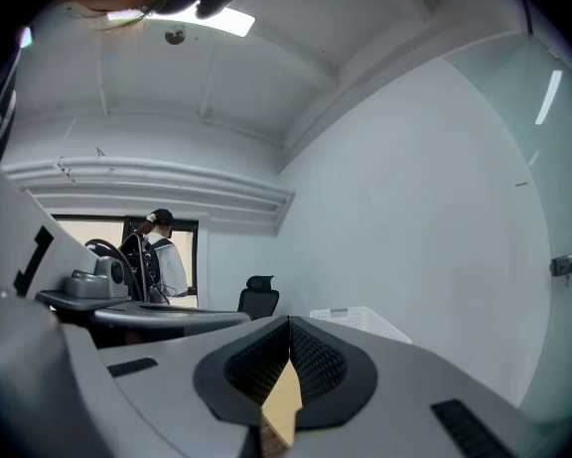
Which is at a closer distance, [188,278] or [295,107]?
[188,278]

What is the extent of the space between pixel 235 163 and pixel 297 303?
6.535ft

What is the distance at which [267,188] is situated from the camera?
1.70 m

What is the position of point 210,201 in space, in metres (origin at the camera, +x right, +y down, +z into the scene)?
(-0.954, -0.359, 1.794)

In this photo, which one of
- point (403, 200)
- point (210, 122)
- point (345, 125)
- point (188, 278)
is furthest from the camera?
point (210, 122)

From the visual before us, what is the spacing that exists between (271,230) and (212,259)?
89.5cm

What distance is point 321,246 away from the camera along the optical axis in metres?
1.40

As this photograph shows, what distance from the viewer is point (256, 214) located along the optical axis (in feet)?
6.92

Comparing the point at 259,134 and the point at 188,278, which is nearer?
the point at 188,278

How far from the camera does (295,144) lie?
2.20 metres

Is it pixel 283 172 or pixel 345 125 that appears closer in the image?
pixel 345 125

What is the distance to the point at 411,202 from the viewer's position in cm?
77.4

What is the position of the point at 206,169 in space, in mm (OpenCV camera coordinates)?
(-765, -579, 1325)

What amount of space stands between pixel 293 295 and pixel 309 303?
285mm

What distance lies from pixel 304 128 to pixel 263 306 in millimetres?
2380

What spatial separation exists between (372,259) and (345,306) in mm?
457

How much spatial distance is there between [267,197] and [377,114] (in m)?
1.46

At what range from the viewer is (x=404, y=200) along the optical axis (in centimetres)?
81.3

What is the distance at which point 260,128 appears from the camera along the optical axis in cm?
228.8

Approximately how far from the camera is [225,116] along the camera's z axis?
1984mm

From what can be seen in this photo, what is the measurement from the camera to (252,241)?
197.2cm

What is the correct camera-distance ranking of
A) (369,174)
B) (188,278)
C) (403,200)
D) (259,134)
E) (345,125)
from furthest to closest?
(259,134)
(188,278)
(345,125)
(369,174)
(403,200)

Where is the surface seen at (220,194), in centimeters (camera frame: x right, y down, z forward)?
(-79.4, -43.1, 176.5)
